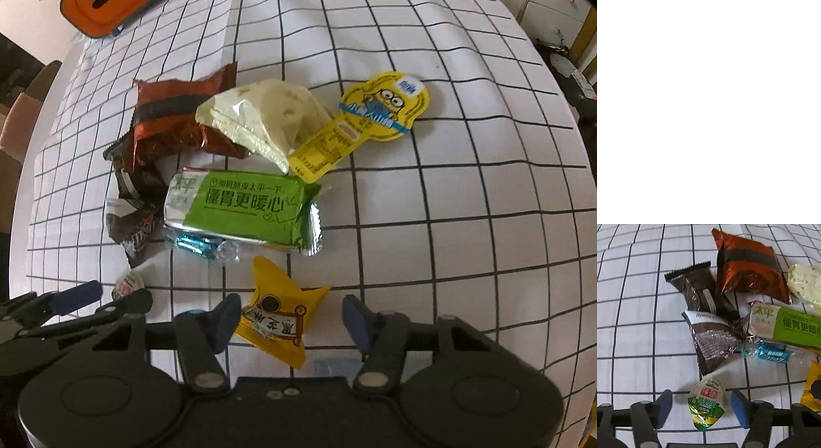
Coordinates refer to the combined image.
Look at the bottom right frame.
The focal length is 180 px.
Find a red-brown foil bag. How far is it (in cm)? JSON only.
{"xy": [749, 268], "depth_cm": 16.1}
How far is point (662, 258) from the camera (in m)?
0.220
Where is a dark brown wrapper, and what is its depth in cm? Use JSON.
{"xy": [716, 342], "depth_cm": 15.4}
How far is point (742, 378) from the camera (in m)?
0.176
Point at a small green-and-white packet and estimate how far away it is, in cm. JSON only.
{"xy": [707, 405], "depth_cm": 15.1}
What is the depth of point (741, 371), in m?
0.178
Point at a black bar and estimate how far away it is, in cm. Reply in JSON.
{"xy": [696, 287], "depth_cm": 17.1}
